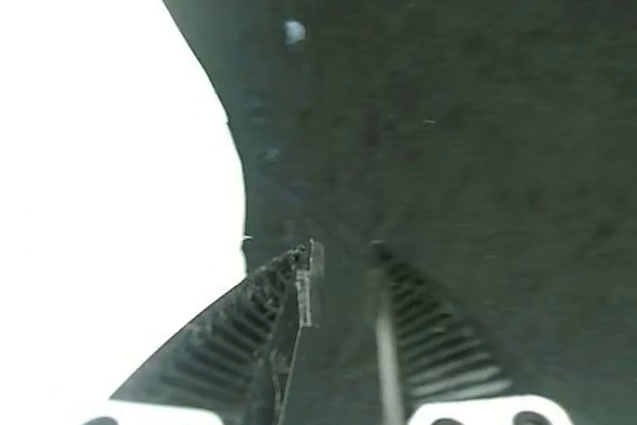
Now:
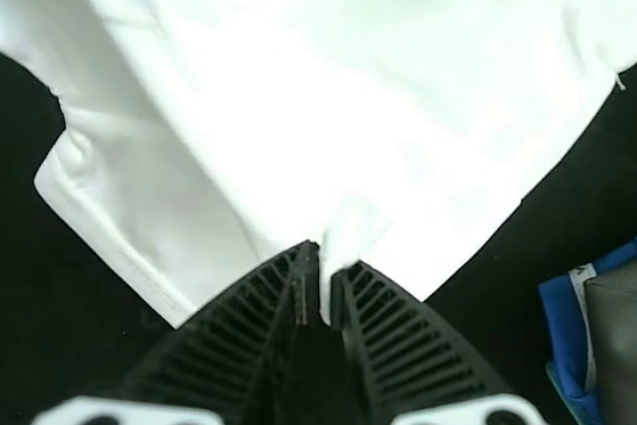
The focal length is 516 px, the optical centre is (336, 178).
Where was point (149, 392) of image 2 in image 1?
on the gripper
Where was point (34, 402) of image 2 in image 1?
out of view
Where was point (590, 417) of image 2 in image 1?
out of view
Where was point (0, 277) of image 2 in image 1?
out of view
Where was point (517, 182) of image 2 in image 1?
out of view
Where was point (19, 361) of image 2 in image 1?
out of view
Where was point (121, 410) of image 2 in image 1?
on the gripper
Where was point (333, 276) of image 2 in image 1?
moved
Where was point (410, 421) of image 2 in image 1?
on the gripper
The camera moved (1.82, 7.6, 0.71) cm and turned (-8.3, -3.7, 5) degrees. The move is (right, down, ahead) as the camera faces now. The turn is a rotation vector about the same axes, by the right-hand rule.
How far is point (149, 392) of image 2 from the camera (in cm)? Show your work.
In image 1: it moves with the camera, so can't triangulate
Estimated depth ≈ 8.2 cm
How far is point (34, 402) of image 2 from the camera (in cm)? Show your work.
In image 1: out of view, so can't triangulate
Estimated depth ≈ 26.5 cm
